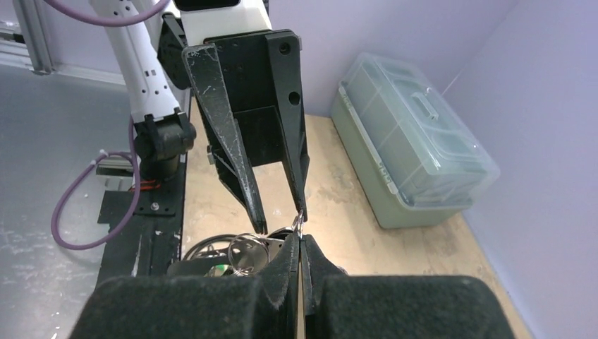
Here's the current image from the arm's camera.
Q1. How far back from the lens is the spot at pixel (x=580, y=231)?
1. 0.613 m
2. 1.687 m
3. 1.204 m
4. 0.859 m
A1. 1. 0.613 m

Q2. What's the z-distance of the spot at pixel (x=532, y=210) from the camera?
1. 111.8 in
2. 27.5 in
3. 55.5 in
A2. 2. 27.5 in

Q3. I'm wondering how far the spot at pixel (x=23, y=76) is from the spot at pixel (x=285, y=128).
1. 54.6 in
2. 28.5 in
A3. 2. 28.5 in

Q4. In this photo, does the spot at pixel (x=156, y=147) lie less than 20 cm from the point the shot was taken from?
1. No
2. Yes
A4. 1. No

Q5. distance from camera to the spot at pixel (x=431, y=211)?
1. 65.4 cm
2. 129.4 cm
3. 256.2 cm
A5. 1. 65.4 cm

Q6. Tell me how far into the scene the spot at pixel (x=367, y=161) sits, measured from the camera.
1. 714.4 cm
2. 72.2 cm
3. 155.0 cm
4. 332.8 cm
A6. 2. 72.2 cm

